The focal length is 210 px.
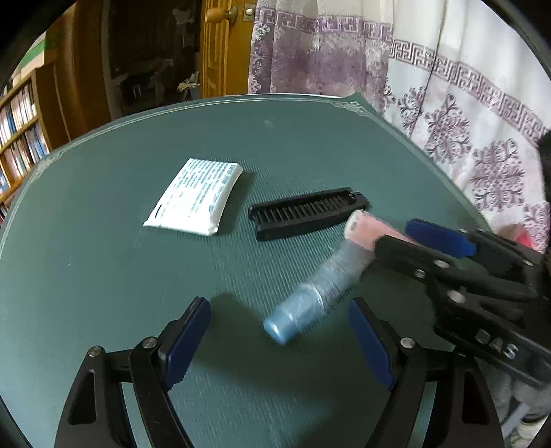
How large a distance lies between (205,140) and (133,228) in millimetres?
145

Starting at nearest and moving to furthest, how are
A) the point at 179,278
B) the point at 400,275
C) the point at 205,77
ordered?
the point at 179,278
the point at 400,275
the point at 205,77

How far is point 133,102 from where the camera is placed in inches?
72.63

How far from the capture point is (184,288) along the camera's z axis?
12.5 centimetres

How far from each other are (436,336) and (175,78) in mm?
3675

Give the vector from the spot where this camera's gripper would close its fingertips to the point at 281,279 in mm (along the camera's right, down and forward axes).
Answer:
(2, -10, 8)

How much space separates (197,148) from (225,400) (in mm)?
243

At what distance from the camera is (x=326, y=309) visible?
124 millimetres

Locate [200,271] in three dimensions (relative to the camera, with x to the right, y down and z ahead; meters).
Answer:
(-0.052, 0.020, 0.135)

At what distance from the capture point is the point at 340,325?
0.406ft

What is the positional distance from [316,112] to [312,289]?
336 mm

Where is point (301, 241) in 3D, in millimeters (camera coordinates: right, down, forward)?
(17, -1, 159)

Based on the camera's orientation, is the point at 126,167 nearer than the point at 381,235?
No

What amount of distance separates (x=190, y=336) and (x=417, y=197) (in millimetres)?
271

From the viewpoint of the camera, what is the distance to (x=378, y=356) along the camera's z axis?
70mm

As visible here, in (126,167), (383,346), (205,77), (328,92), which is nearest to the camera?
(383,346)

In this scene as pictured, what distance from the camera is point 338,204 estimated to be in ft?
0.55

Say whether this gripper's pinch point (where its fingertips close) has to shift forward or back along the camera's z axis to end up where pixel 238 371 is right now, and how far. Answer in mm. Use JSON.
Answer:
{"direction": "back", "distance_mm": 29}

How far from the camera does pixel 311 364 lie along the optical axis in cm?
10.7

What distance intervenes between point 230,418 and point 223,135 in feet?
0.93

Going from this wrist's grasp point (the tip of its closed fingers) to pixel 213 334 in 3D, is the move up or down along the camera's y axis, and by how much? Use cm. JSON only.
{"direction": "down", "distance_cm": 2.0}

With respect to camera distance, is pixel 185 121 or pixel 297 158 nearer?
pixel 297 158

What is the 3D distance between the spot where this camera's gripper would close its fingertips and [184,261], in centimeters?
6.9

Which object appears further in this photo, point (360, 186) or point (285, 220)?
point (360, 186)

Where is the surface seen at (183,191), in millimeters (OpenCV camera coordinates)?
(-73, -39, 148)

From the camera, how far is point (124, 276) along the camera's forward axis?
0.12 metres

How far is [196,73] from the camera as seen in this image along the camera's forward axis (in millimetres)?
2414
